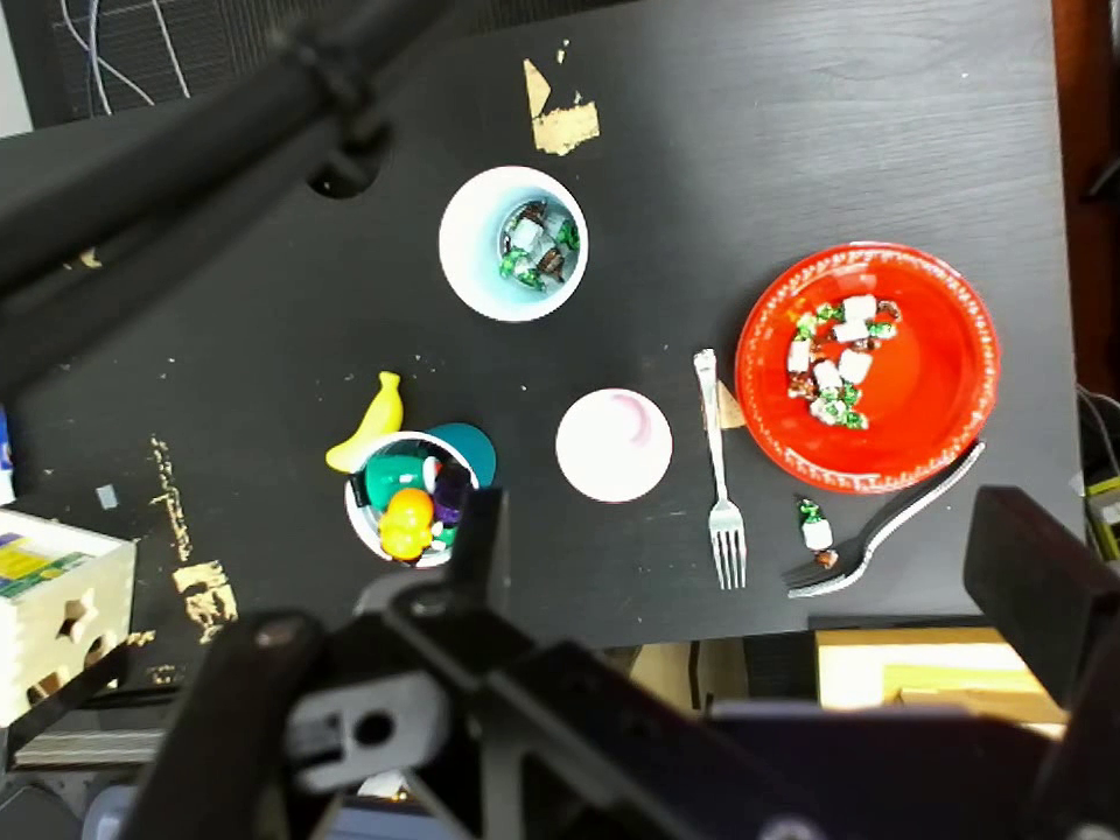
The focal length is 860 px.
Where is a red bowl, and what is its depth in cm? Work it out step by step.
Location: (935, 373)
Opposite edges: (736, 368), (999, 368)
Size in pixels = 999 - 736 = 263 px
True size ≈ 17.9 cm
Distance = focal length × true size / size in pixels = 860 × 17.9 / 263 = 58.5 cm
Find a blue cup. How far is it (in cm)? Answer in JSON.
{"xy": [464, 247], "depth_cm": 58.6}
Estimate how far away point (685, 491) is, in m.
0.689
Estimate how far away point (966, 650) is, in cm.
66.0
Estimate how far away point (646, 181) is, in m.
0.644
